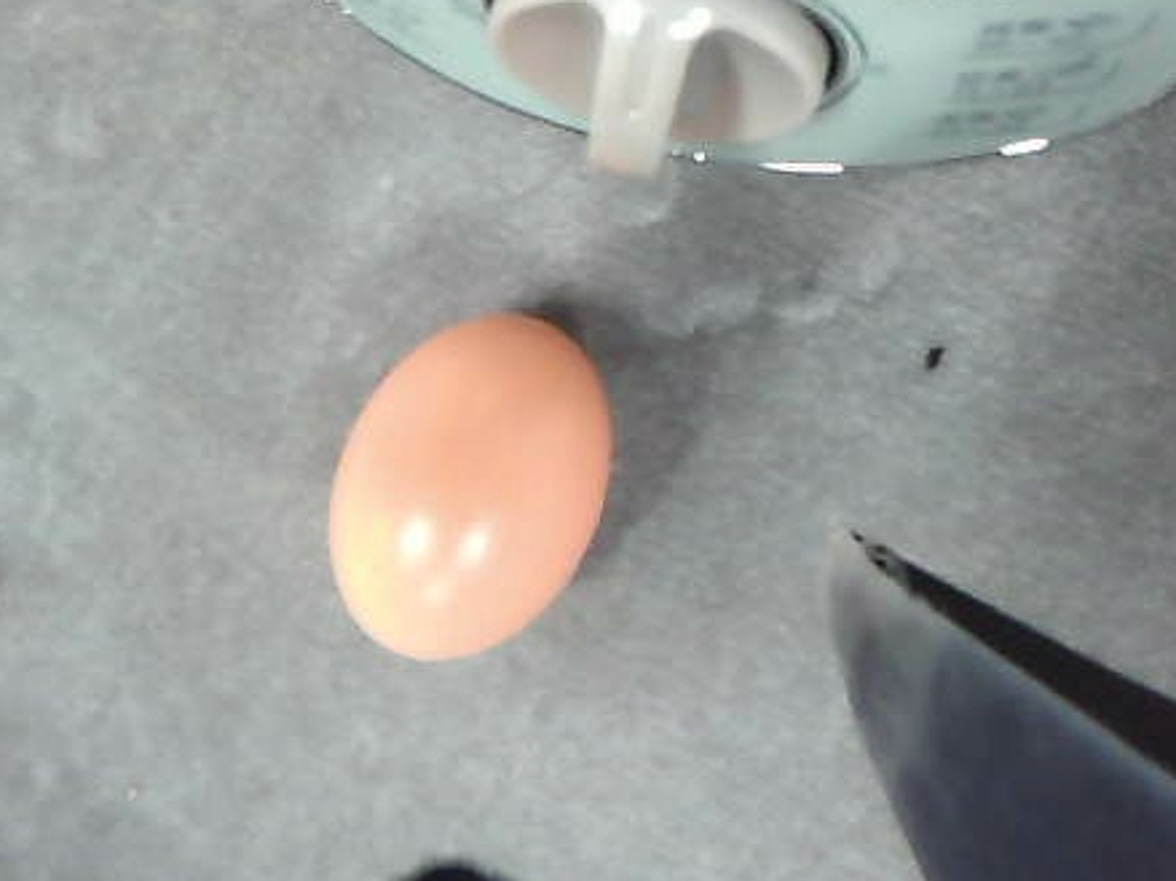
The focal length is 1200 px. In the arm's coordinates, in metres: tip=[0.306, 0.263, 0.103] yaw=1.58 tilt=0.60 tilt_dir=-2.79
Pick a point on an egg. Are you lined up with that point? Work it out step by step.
Egg: pixel (472, 477)
Where the gripper would land if lowered vertically: (508, 558)
Offset right in the image ≈ -0.005 m
Offset up in the image ≈ 0.012 m
Image right, in the arm's axes = (cos(yaw), sin(yaw)) = (cos(1.58), sin(1.58)) = (-0.009, 1.000)
Image up, in the arm's axes = (-sin(yaw), cos(yaw)) = (-1.000, -0.009)
Move = offset right · image right + offset up · image up = -0.005 · (-0.009, 1.000) + 0.012 · (-1.000, -0.009) = (-0.012, -0.005) m
Goal = tip + move = (0.306, 0.263) + (-0.012, -0.005) = (0.294, 0.258) m
Length of the move = √((-0.012)² + (-0.005)²) = 0.013 m
Lined up (within 0.02 m)? 0.013 < 0.02, so yes
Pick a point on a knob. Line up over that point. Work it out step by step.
Knob: pixel (663, 49)
Where the gripper would land if lowered vertically: (508, 558)
Offset right in the image ≈ 0.026 m
Offset up in the image ≈ 0.052 m
Image right, in the arm's axes = (cos(yaw), sin(yaw)) = (cos(1.58), sin(1.58)) = (-0.009, 1.000)
Image up, in the arm's axes = (-sin(yaw), cos(yaw)) = (-1.000, -0.009)
Move = offset right · image right + offset up · image up = 0.026 · (-0.009, 1.000) + 0.052 · (-1.000, -0.009) = (-0.052, 0.026) m
Goal = tip + move = (0.306, 0.263) + (-0.052, 0.026) = (0.254, 0.289) m
Length of the move = √((-0.052)² + 0.026²) = 0.058 m
Lined up before moving (within 0.02 m)? 0.058 ≥ 0.02, so no
